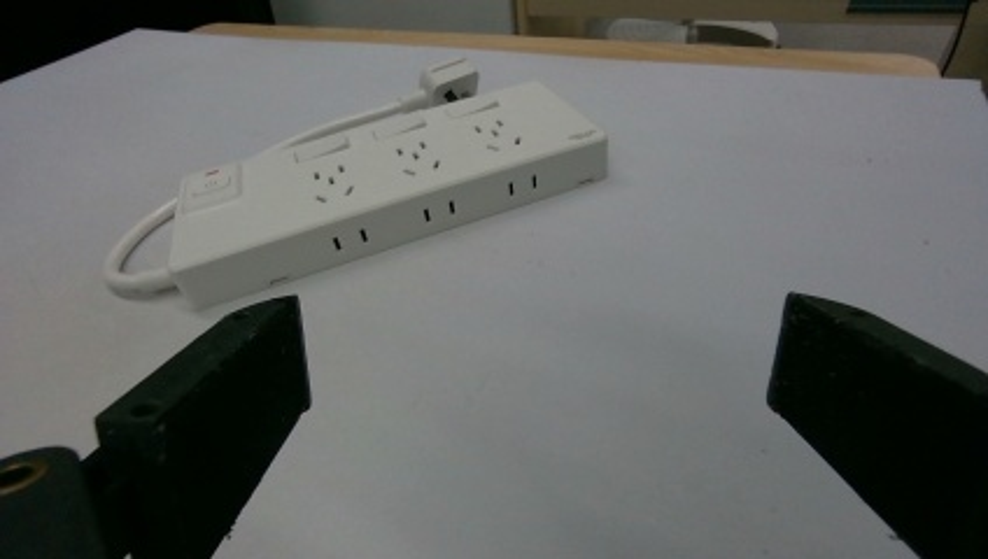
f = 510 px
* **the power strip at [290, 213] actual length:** 210 millimeters.
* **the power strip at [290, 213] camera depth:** 234 millimeters.
